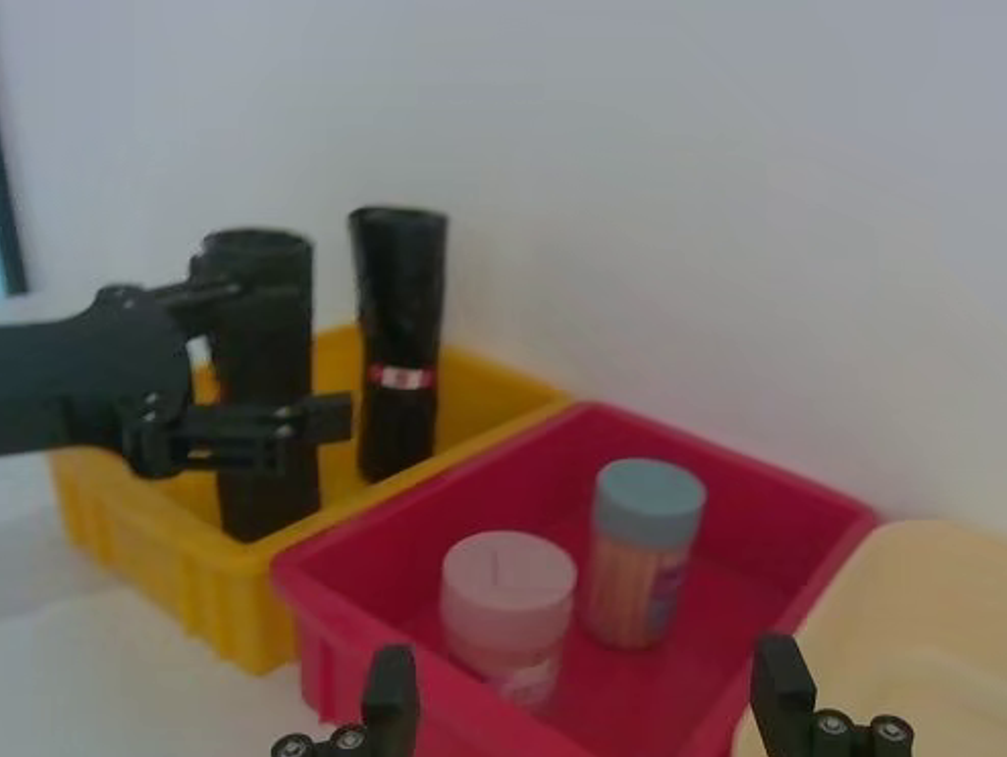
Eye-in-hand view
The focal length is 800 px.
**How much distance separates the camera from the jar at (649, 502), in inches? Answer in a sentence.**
From the viewpoint of this photo, the jar at (649, 502) is 14.0 in away.

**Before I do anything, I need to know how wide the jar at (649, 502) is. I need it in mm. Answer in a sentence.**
The real width of the jar at (649, 502) is roughly 44 mm.

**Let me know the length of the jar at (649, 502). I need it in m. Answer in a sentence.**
Measured along its longest side, the jar at (649, 502) is about 0.089 m.

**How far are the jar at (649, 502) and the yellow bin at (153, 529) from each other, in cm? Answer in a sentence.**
Taking depth into account, the jar at (649, 502) and the yellow bin at (153, 529) are 20.8 cm apart.

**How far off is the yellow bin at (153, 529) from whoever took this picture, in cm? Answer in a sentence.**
The estimated depth of the yellow bin at (153, 529) from the camera is 32.5 cm.

